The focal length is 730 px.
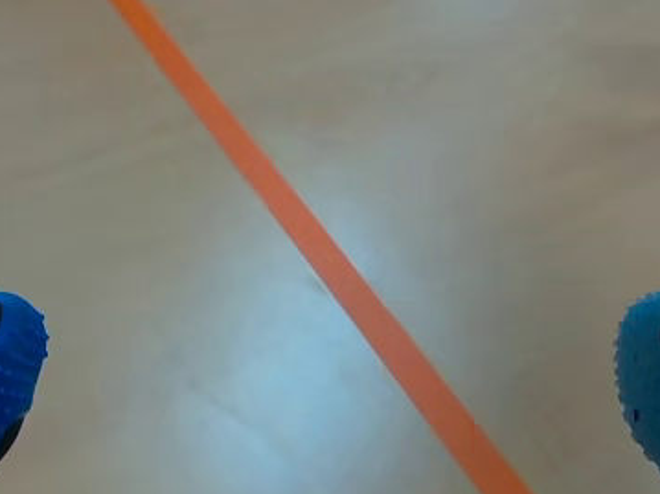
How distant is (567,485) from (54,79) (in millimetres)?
358

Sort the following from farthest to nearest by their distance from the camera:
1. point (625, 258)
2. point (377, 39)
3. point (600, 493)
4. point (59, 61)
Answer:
point (377, 39) → point (59, 61) → point (625, 258) → point (600, 493)

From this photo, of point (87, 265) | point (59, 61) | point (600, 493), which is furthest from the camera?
point (59, 61)

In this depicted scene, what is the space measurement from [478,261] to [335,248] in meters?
0.075

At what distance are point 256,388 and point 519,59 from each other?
29.9 cm

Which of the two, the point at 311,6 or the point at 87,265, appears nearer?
the point at 87,265

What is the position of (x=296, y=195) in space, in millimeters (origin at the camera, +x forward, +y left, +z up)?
(397, 19, 28)

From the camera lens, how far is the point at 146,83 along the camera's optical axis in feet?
1.440

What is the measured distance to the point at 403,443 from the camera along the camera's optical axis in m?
0.314

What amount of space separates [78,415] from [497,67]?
34.2 cm

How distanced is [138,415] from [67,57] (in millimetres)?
251

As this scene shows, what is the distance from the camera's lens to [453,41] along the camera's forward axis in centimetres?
49.8

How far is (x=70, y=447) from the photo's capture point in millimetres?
293

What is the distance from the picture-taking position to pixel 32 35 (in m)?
0.455

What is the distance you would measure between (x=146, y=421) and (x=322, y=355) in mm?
86

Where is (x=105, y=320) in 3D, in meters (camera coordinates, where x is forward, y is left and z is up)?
(0.333, 0.106, -0.035)

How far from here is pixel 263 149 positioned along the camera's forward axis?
41.5 cm

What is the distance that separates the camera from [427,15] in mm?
513

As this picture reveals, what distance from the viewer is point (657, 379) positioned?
0.103 metres

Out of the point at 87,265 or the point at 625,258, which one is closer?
the point at 87,265

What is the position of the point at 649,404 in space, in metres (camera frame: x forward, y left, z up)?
(0.105, -0.045, -0.023)

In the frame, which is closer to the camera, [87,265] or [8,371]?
[8,371]

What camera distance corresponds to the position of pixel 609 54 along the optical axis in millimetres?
510
